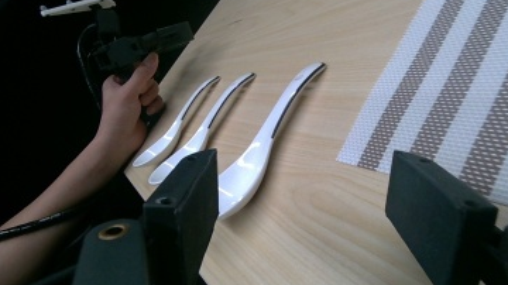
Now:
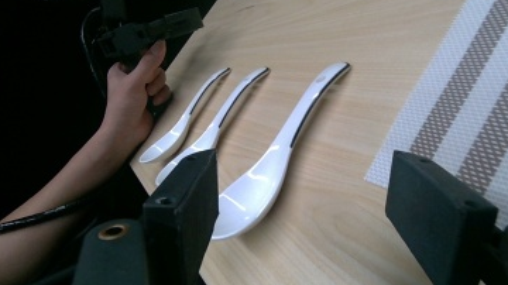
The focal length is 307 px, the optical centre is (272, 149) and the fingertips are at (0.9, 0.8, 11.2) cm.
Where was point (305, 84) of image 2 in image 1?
[286, 84]
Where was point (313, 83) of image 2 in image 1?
[292, 82]
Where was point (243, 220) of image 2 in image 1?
[229, 205]
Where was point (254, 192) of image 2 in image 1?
[240, 180]
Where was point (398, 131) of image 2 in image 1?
[365, 117]
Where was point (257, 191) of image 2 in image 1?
[243, 179]
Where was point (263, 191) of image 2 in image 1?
[248, 178]
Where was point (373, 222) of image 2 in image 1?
[343, 195]
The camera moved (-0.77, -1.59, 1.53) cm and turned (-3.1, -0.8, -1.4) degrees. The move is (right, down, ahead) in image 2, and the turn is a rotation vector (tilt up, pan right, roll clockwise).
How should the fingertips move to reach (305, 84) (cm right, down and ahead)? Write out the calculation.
Same point in image 1: (286, 84)
Lens distortion: small
With the camera's turn undone = (286, 84) rotated by (3.1, 0.8, 1.4) degrees = (292, 67)
Parallax in y = 67 − 84 = -17 px
Pixels from centre = 67 − 149 = -82 px
Depth = (focal length × move down − pixels from centre × move ahead) ÷ parallax = (307 × (-1.59) − (-82) × 1.53) ÷ (-17) = (-488.13 − (-125.46)) ÷ (-17) = -362.67 ÷ (-17) = 21.3 cm
Right of the camera = (x − centre x) × depth ÷ focal length = (305 − 272) × 21.3 ÷ 307 = 2.3 cm
Down from the camera = (y − centre y) × depth ÷ focal length = (84 − 149) × 21.3 ÷ 307 = -4.5 cm
Offset = (right, down, depth) − fingertips = (2.3, -4.5, 21.3) − (0.9, 0.8, 11.2) = (1.4, -5.3, 10.1) cm
Between the fingers? no
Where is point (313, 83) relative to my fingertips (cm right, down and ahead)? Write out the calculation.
Same point in image 1: (292, 82)
Lens distortion: small
With the camera's turn undone = (292, 82) rotated by (3.1, 0.8, 1.4) degrees = (298, 65)
Parallax in y = 65 − 83 = -18 px
Pixels from centre = 65 − 149 = -84 px
Depth = (focal length × move down − pixels from centre × move ahead) ÷ parallax = (307 × (-1.59) − (-84) × 1.53) ÷ (-18) = (-488.13 − (-128.52)) ÷ (-18) = -359.61 ÷ (-18) = 20.0 cm
Right of the camera = (x − centre x) × depth ÷ focal length = (313 − 272) × 20.0 ÷ 307 = 2.7 cm
Down from the camera = (y − centre y) × depth ÷ focal length = (83 − 149) × 20.0 ÷ 307 = -4.3 cm
Offset = (right, down, depth) − fingertips = (2.7, -4.3, 20.0) − (0.9, 0.8, 11.2) = (1.8, -5.1, 8.8) cm
Between the fingers? no
